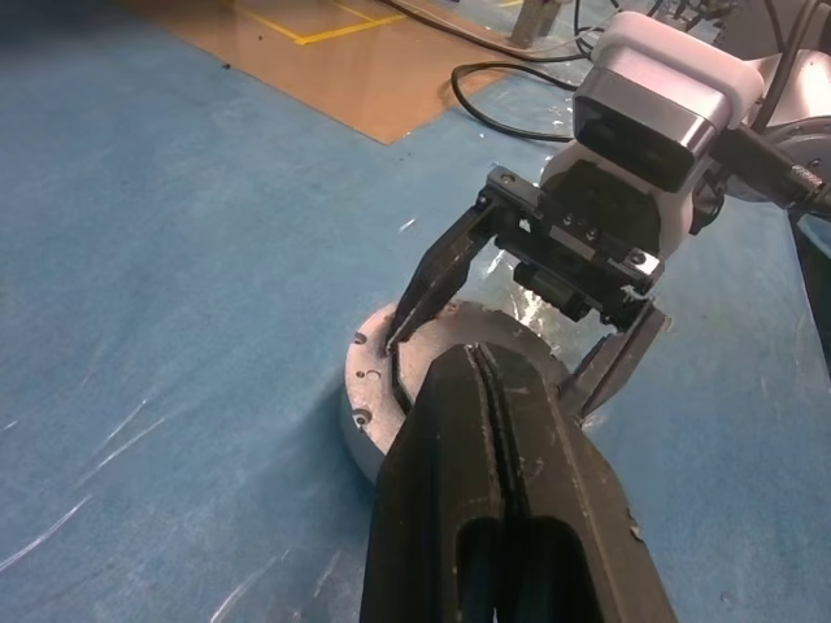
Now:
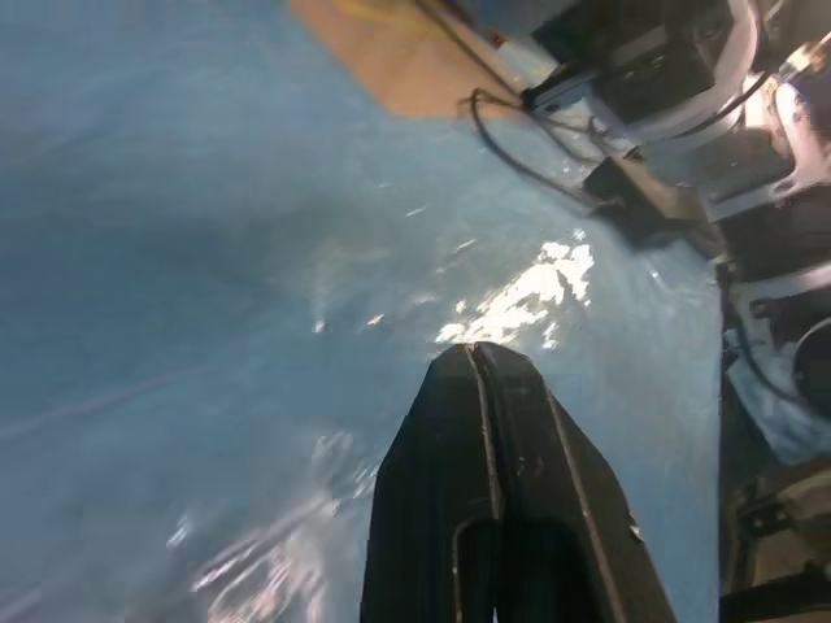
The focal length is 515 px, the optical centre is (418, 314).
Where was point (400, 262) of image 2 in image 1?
hidden
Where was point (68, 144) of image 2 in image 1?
[106, 346]
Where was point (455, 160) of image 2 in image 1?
[457, 162]
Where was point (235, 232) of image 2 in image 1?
[282, 362]
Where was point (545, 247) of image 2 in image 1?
hidden
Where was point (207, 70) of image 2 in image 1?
[195, 192]
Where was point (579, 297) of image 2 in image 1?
hidden
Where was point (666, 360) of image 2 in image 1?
[741, 285]
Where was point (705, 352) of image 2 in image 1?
[779, 253]
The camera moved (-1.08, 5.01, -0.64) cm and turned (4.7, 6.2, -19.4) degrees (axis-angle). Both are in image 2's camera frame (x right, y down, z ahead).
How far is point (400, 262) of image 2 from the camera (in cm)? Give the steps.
In image 1: hidden, so can't triangulate
Depth by eye ≈ 28.6 cm
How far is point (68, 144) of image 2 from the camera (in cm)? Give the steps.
In image 1: (106, 346)
Lens distortion: small
With the camera's turn undone = (106, 346) rotated by (-4.7, -6.2, 19.4) degrees = (26, 268)
Disparity in y = 268 − 144 = 124 px
Pixels from centre = 268 − 314 = -46 px
Depth = (focal length × move down − pixels from centre × move ahead) / disparity = (515 × 5.01 − (-46) × (-0.64)) / 124 = (2580.15 − 29.44) / 124 = 2550.71 / 124 = 20.6 cm
